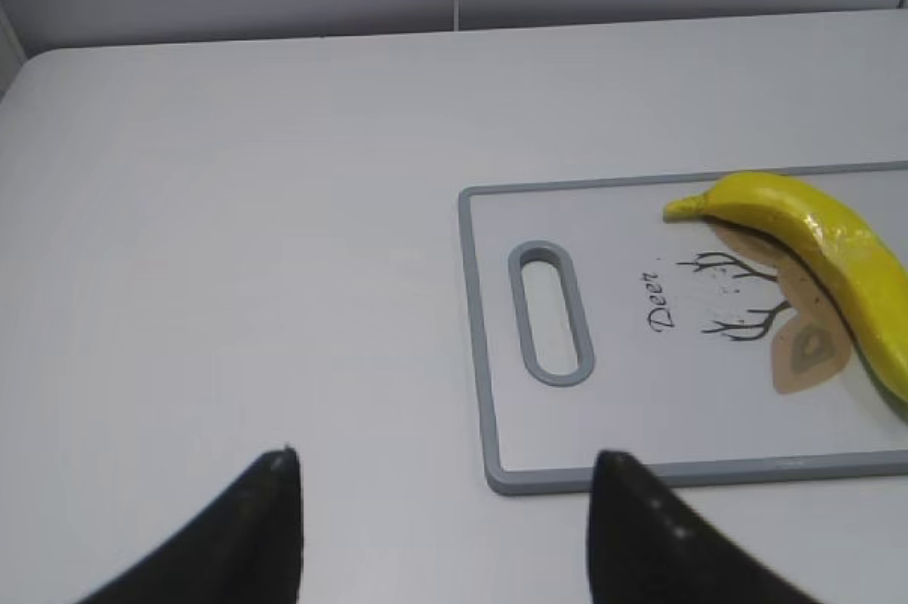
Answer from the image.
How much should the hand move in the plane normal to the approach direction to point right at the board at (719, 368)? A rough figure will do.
right by 16 centimeters; down by 10 centimeters
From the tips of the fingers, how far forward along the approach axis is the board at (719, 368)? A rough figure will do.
27 centimeters
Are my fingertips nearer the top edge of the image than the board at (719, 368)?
no
